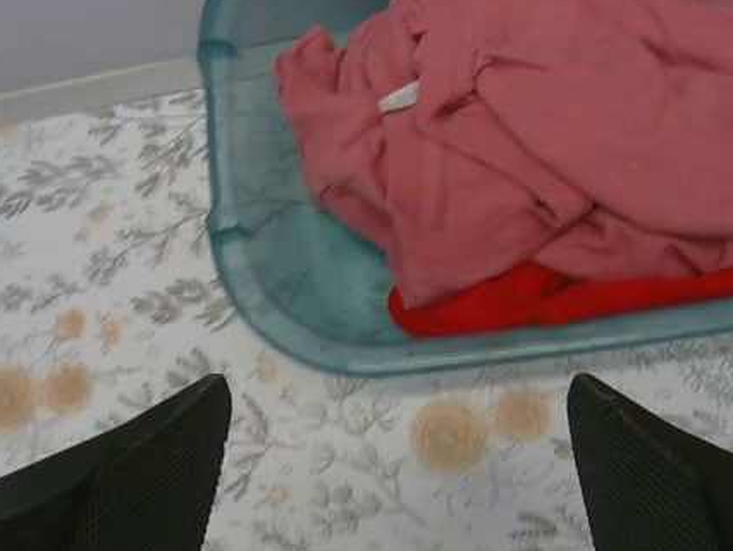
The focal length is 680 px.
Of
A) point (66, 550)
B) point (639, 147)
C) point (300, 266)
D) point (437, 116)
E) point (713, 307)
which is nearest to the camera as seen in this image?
point (66, 550)

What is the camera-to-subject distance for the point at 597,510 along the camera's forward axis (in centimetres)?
12.7

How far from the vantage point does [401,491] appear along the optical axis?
1.148ft

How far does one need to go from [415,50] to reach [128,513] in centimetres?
29.2

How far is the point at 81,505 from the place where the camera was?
0.086 m

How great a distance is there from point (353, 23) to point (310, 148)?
90 millimetres

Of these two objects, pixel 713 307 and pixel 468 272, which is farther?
pixel 468 272

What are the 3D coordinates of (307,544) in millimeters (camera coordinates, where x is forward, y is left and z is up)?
(352, 31, -142)

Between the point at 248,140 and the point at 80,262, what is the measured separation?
127 millimetres

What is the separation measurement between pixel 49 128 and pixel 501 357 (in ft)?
1.113

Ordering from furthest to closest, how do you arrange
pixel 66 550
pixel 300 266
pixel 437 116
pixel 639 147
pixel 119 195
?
pixel 119 195 > pixel 300 266 > pixel 437 116 > pixel 639 147 > pixel 66 550

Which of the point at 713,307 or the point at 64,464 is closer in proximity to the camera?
the point at 64,464

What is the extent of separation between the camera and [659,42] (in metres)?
0.309

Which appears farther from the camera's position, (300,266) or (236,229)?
(300,266)

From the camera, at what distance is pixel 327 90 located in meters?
0.374

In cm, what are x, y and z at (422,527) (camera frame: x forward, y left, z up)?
(34.3, -2.9, -13.1)

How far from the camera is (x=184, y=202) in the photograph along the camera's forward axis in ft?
1.372

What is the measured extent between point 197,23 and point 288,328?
242 mm

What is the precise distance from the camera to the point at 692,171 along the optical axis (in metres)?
0.287

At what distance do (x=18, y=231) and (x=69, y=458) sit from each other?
38.3 cm

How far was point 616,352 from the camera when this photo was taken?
348mm

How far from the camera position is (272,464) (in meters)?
0.366

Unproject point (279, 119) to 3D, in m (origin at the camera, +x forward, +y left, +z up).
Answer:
(0.419, 0.052, 0.095)
